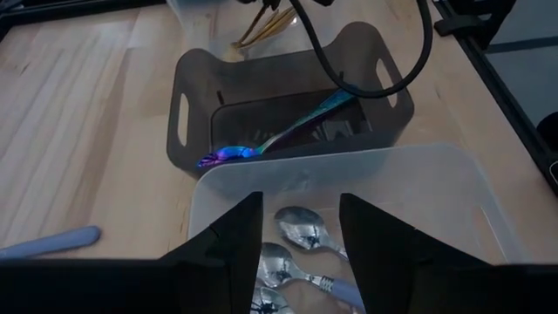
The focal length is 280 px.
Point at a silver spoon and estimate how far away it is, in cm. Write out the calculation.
Position in the image: (301, 225)
Edges: (308, 249), (317, 214)
Size in the image = √((317 − 308)² + (249 − 214)²) = 36 px
Real size ≈ 3.2 cm
Depth = focal length × real size / size in the image = 280 × 3.2 / 36 = 24.9 cm
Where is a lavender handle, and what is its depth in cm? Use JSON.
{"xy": [78, 238], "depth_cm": 27.4}
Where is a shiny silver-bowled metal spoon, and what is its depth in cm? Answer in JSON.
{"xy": [270, 301], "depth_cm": 22.5}
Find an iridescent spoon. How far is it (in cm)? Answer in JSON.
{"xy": [229, 153], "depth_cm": 26.4}
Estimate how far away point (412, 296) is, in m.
0.061
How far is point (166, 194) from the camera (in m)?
0.295
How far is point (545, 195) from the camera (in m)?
0.250
